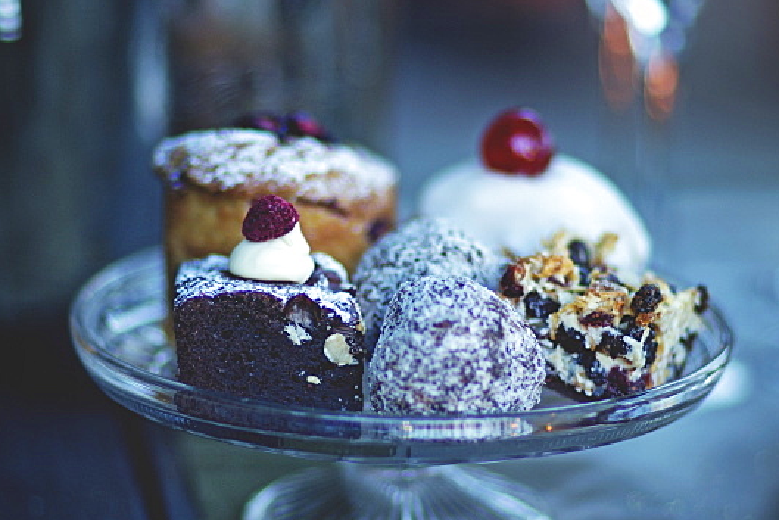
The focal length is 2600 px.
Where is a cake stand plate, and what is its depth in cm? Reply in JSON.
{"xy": [371, 455], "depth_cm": 66.8}
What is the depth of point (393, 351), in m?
0.670
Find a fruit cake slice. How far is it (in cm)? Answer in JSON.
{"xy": [603, 318], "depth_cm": 69.3}
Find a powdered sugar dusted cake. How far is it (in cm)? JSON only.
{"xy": [271, 170], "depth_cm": 75.0}
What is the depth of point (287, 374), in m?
0.686
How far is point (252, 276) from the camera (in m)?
0.696
